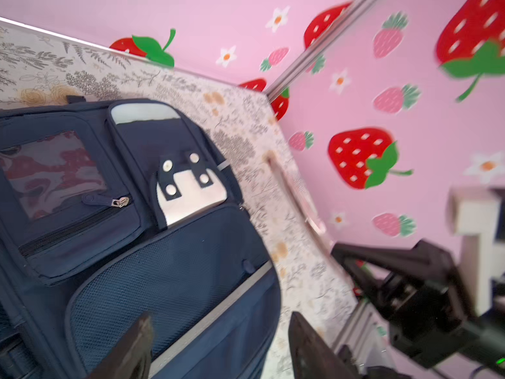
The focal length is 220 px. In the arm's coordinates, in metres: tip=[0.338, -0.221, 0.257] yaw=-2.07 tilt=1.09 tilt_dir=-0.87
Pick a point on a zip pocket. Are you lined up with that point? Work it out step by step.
Zip pocket: at (77, 227)
Where the gripper would land if lowered straight down: (105, 328)
Error right in the picture ≈ -0.061 m
Error up in the picture ≈ 0.087 m
Picture right, in the arm's axes = (cos(yaw), sin(yaw)) = (cos(-2.07), sin(-2.07)) = (-0.479, -0.878)
Picture up, in the arm's axes = (-sin(yaw), cos(yaw)) = (0.878, -0.479)
Move = error right * picture right + error up * picture up = -0.061 * (-0.479, -0.878) + 0.087 * (0.878, -0.479) = (0.106, 0.012) m
Target = tip + move = (0.338, -0.221) + (0.106, 0.012) = (0.444, -0.209) m
Length of the move = sqrt(0.106^2 + 0.012^2) = 0.107 m
Lined up (within 0.02 m)? 0.107 >= 0.02, so no
